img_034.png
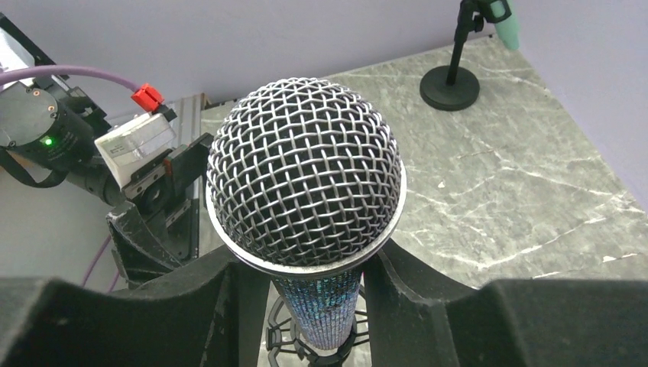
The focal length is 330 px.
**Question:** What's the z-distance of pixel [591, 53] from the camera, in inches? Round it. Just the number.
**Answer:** 21

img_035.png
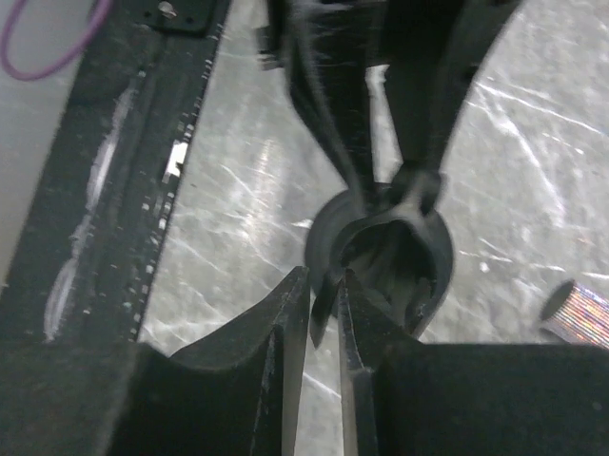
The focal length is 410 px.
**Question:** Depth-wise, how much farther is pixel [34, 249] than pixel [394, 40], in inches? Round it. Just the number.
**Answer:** 8

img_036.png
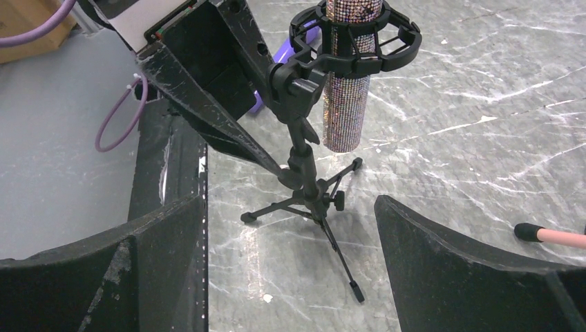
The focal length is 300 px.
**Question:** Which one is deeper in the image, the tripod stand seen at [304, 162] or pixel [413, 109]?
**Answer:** pixel [413, 109]

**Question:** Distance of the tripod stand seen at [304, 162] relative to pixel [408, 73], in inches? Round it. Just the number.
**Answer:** 13

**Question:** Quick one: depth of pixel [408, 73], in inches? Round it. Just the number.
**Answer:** 20

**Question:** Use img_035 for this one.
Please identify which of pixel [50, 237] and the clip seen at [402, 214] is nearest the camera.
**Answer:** clip seen at [402, 214]

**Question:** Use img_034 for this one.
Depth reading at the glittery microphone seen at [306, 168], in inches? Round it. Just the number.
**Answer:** 3

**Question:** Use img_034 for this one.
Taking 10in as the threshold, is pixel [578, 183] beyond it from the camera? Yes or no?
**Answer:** yes

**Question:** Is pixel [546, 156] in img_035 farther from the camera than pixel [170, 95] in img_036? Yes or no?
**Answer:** yes

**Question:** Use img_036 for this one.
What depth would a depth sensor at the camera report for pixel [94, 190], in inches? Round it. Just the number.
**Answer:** 19

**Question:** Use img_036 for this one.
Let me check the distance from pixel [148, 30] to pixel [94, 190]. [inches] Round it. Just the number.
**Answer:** 15

